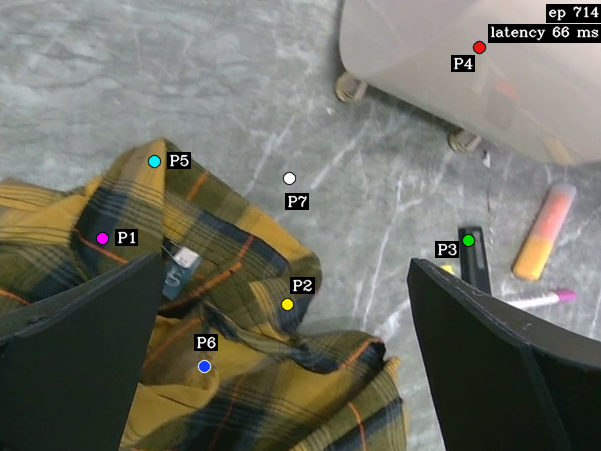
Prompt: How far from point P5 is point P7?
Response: Approx. 105 millimetres.

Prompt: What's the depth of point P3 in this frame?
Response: Approx. 388 millimetres.

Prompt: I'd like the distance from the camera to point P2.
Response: Approx. 272 millimetres.

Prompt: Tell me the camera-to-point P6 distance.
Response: Approx. 184 millimetres.

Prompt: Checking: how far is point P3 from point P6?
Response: Approx. 285 millimetres.

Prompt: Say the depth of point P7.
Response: Approx. 328 millimetres.

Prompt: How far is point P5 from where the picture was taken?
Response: Approx. 262 millimetres.

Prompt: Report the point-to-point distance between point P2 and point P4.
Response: Approx. 179 millimetres.

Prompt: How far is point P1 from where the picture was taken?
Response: Approx. 228 millimetres.

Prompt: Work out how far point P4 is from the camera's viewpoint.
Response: Approx. 208 millimetres.

